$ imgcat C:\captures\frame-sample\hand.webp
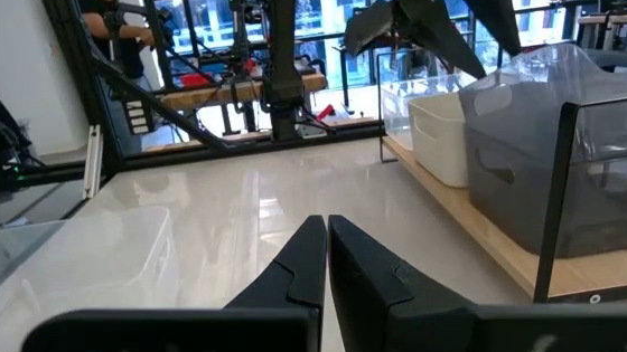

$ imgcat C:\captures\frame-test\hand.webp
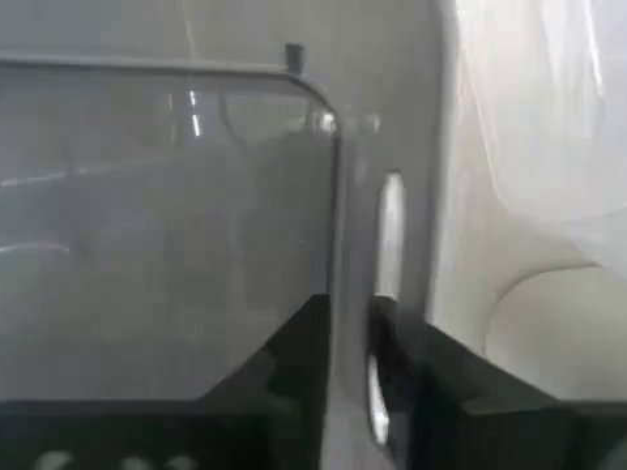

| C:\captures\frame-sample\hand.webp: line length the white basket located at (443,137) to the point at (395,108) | 7.4 inches |
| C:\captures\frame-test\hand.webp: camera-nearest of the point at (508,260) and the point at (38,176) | the point at (38,176) |
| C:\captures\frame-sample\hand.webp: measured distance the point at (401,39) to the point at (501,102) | 3.7 inches |
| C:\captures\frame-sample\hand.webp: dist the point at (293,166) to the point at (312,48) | 122.9 inches |
